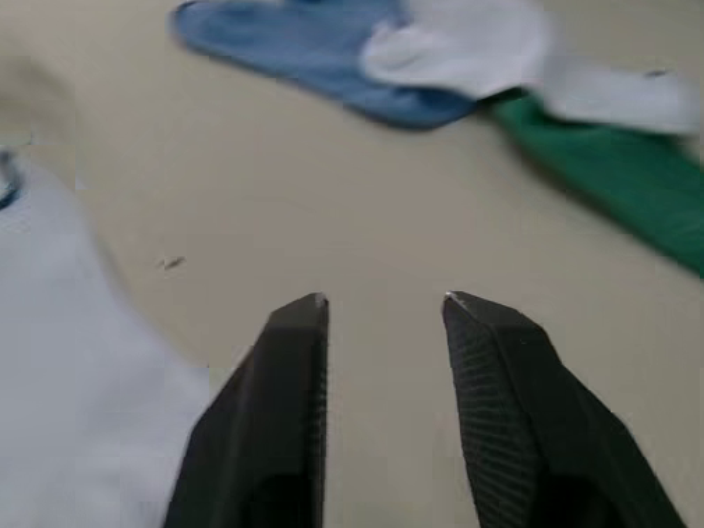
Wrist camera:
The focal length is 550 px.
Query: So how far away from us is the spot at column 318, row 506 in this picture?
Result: 65 mm
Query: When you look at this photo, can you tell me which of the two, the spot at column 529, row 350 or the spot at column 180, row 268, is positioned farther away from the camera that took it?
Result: the spot at column 180, row 268
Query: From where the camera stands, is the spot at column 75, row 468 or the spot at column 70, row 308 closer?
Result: the spot at column 75, row 468
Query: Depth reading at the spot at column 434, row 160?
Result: 271 mm
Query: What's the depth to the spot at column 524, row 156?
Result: 277 mm
